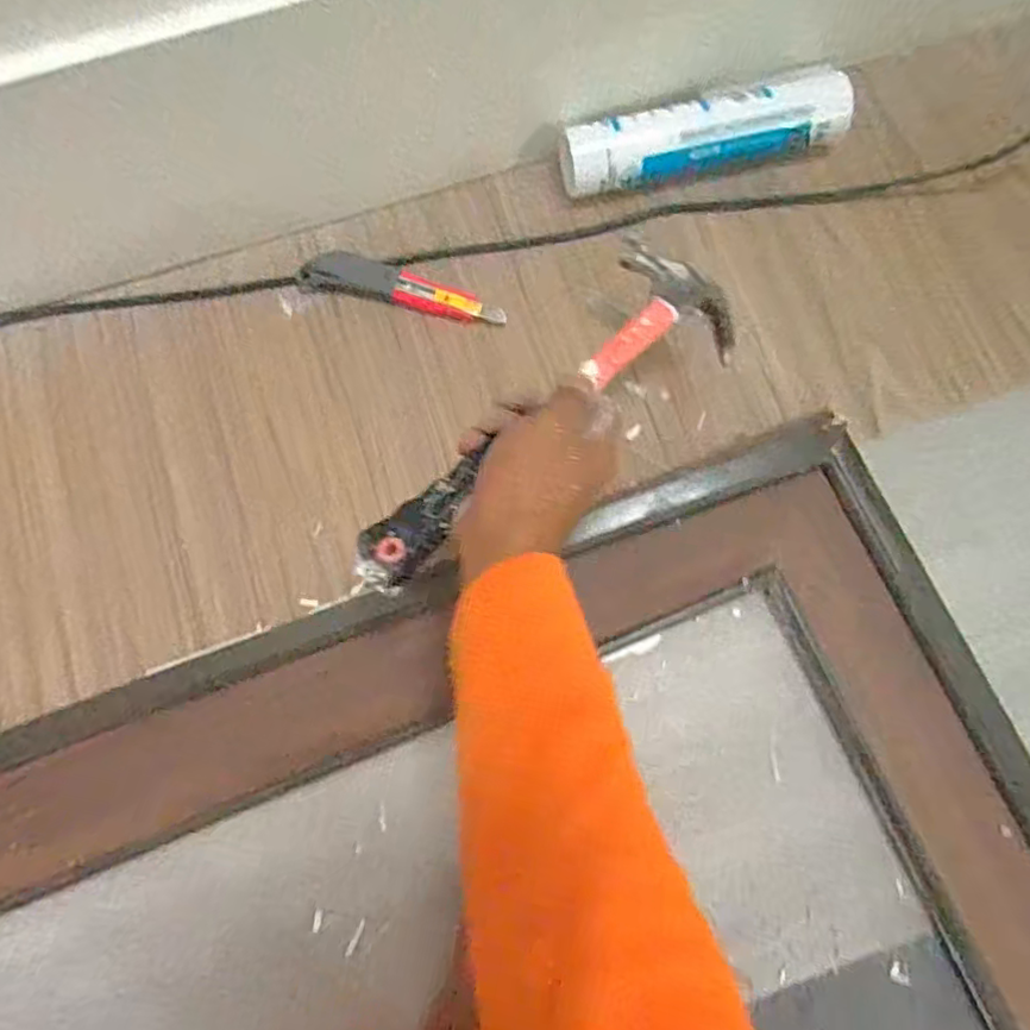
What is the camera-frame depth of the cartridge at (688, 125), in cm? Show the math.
Edge pixels: (559, 170), (855, 98)
Actual span across the line of sight ≈ 23.0 cm
Span in pixels = √((855 - 559)² + (170 - 98)²) = 305 px
Focal length ≈ 710 px
Depth = focal length × actual span / span in pixels = 710 × 23.0 / 305 = 53.5 cm
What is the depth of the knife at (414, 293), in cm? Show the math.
Edge pixels: (299, 270), (504, 313)
Actual span across the line of sight ≈ 15.6 cm
Span in pixels = √((504 - 299)² + (313 - 270)²) = 209 px
Depth = focal length × actual span / span in pixels = 710 × 15.6 / 209 = 53.0 cm
